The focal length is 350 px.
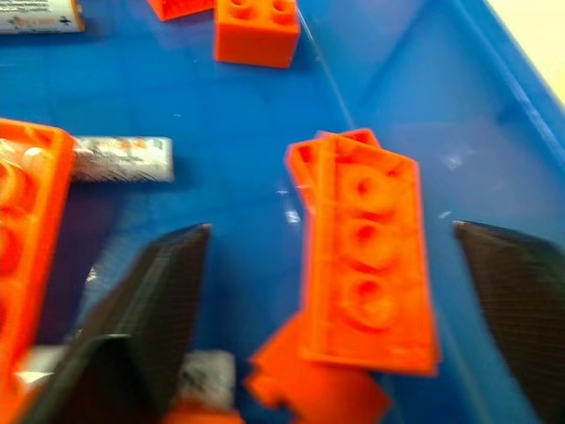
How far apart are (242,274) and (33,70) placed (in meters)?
0.109

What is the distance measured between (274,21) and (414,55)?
2.32 inches

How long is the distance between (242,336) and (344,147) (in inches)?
2.54

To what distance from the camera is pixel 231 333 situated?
10.2cm

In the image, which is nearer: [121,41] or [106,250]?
[106,250]

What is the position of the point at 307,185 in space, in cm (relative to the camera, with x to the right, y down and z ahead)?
(0.9, -0.9, 11.3)

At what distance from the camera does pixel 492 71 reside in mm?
86

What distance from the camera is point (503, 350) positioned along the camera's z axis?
79 mm

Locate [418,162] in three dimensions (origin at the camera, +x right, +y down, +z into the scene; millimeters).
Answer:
(45, -16, 112)

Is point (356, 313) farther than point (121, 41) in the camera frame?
No

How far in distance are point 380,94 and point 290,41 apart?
1.75 inches

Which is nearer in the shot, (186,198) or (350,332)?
(350,332)

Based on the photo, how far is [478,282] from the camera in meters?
0.087

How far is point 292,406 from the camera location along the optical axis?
8.6 centimetres

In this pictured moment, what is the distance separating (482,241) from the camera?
0.086m

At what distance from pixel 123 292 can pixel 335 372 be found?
2.23 inches

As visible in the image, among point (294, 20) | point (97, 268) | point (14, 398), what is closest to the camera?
point (14, 398)

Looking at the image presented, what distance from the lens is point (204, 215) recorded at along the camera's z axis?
0.116m

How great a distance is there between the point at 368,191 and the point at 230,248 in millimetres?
47

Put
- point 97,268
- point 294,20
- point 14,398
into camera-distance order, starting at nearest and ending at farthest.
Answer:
point 14,398 < point 97,268 < point 294,20

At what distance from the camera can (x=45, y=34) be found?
0.134 meters

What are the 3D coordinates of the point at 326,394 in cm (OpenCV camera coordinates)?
(1.2, 4.6, 8.7)

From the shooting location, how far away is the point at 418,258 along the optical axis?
0.327ft
